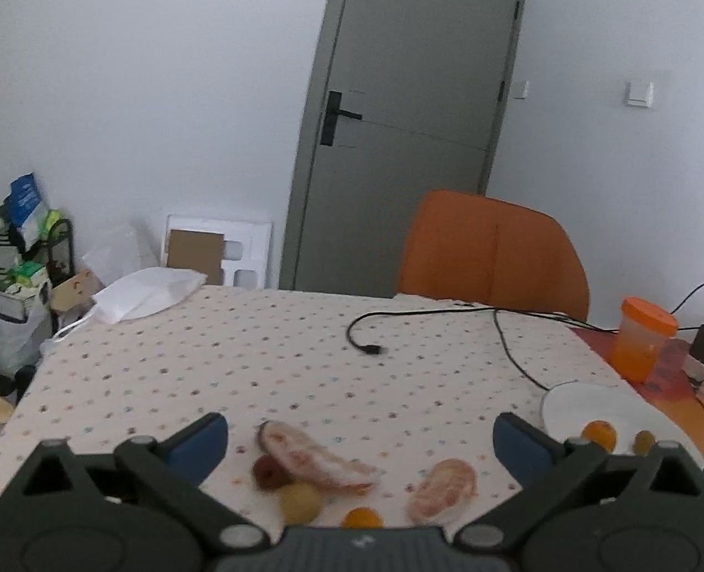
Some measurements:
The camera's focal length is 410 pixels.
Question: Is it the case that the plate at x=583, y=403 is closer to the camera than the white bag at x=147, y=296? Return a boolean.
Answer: true

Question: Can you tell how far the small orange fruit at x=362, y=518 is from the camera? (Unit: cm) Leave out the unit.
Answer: 22.0

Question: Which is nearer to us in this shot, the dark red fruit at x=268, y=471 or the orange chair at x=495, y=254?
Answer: dark red fruit

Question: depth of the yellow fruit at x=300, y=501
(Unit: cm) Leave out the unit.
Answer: 22.4

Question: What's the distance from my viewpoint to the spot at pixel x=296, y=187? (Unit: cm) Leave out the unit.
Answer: 166.7

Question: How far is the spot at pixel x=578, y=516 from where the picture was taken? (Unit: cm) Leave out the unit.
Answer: 5.5

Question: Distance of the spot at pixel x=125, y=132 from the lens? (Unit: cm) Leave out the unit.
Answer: 143.2

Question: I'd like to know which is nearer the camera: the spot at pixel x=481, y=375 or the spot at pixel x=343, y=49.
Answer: spot at pixel x=481, y=375

